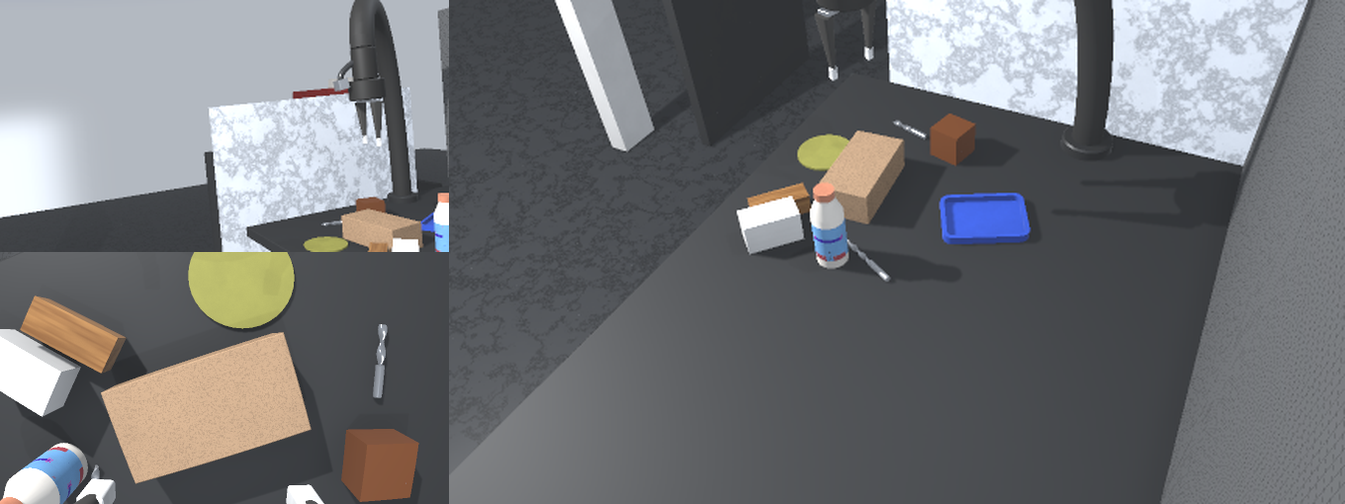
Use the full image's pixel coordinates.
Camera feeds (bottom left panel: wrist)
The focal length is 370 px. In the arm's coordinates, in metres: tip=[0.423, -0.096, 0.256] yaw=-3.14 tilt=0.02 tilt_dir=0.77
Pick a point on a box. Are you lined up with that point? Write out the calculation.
Box: at (208, 407)
Spot straight below the gripper: (207, 407)
Error right in the image ≈ 0.001 m
Error up in the image ≈ 0.001 m
Image right, in the arm's axes = (cos(yaw), sin(yaw)) = (cos(-3.14), sin(-3.14)) = (-1.000, -0.002)
Image up, in the arm's axes = (-sin(yaw), cos(yaw)) = (0.002, -1.000)
Move = error right × image right + error up × image up = 0.001 × (-1.000, -0.002) + 0.001 × (0.002, -1.000) = (-0.001, -0.001) m
Goal = tip + move = (0.423, -0.096) + (-0.001, -0.001) = (0.422, -0.097) m
Length of the move = √((-0.001)² + (-0.001)²) = 0.001 m
Lined up (within 0.02 m)? 0.001 < 0.02, so yes
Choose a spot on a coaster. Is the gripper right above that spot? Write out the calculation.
Coaster: at (240, 276)
Spot straight below the gripper: (207, 407)
Error right in the image ≈ 0.028 m
Error up in the image ≈ 0.119 m
Image right, in the arm's axes = (cos(yaw), sin(yaw)) = (cos(-3.14), sin(-3.14)) = (-1.000, -0.002)
Image up, in the arm's axes = (-sin(yaw), cos(yaw)) = (0.002, -1.000)
Move = error right × image right + error up × image up = 0.028 × (-1.000, -0.002) + 0.119 × (0.002, -1.000) = (-0.028, -0.119) m
Goal = tip + move = (0.423, -0.096) + (-0.028, -0.119) = (0.395, -0.215) m
Length of the move = √((-0.028)² + (-0.119)²) = 0.122 m
Lined up (within 0.02 m)? 0.122 ≥ 0.02, so no
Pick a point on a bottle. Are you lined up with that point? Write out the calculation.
Bottle: at (39, 489)
Spot straight below the gripper: (207, 407)
Error right in the image ≈ -0.135 m
Error up in the image ≈ -0.065 m
Image right, in the arm's axes = (cos(yaw), sin(yaw)) = (cos(-3.14), sin(-3.14)) = (-1.000, -0.002)
Image up, in the arm's axes = (-sin(yaw), cos(yaw)) = (0.002, -1.000)
Move = error right × image right + error up × image up = -0.135 × (-1.000, -0.002) + (-0.065) × (0.002, -1.000) = (0.135, 0.065) m
Goal = tip + move = (0.423, -0.096) + (0.135, 0.065) = (0.558, -0.031) m
Length of the move = √(0.135² + 0.065²) = 0.150 m
Lined up (within 0.02 m)? 0.150 ≥ 0.02, so no
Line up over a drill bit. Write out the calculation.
Drill bit: at (379, 365)
Spot straight below the gripper: (207, 407)
Error right in the image ≈ 0.175 m
Error up in the image ≈ 0.041 m
Image right, in the arm's axes = (cos(yaw), sin(yaw)) = (cos(-3.14), sin(-3.14)) = (-1.000, -0.002)
Image up, in the arm's axes = (-sin(yaw), cos(yaw)) = (0.002, -1.000)
Move = error right × image right + error up × image up = 0.175 × (-1.000, -0.002) + 0.041 × (0.002, -1.000) = (-0.175, -0.041) m
Goal = tip + move = (0.423, -0.096) + (-0.175, -0.041) = (0.248, -0.137) m
Length of the move = √((-0.175)² + (-0.041)²) = 0.180 m
Lined up already (within 0.02 m)? 0.180 ≥ 0.02, so no
